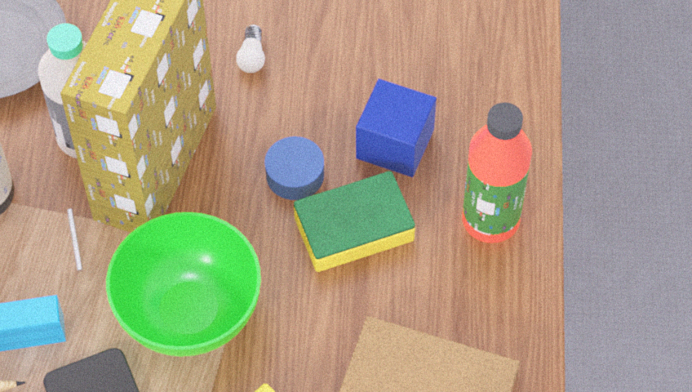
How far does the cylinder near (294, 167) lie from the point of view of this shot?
1.60 metres.

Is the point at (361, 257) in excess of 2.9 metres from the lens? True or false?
False.

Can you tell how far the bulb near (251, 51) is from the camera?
1.66 metres.

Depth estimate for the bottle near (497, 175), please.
1.48 metres.

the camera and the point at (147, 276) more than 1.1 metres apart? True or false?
True.

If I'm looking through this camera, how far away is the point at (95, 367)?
1.51 metres.

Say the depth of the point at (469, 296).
1.55 metres.

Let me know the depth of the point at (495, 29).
1.70 metres.

